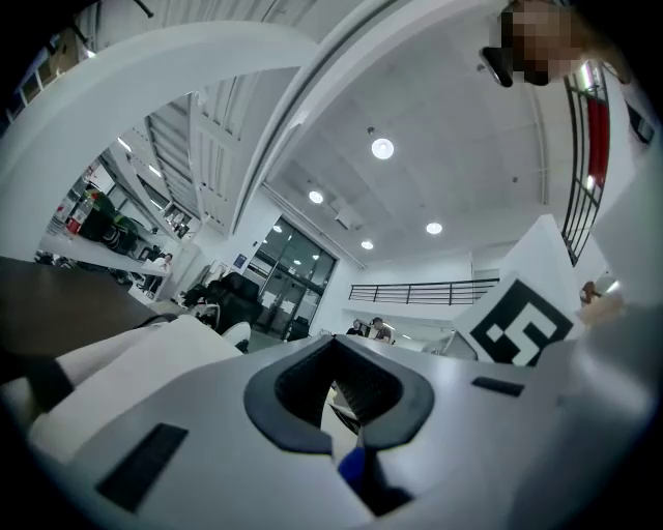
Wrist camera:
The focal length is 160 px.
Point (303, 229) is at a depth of 6.54 meters.
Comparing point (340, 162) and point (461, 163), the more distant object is point (340, 162).
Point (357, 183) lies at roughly 5.21 meters from the camera.
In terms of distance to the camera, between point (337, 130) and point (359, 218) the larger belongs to point (359, 218).
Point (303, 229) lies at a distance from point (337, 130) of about 3.93 meters.
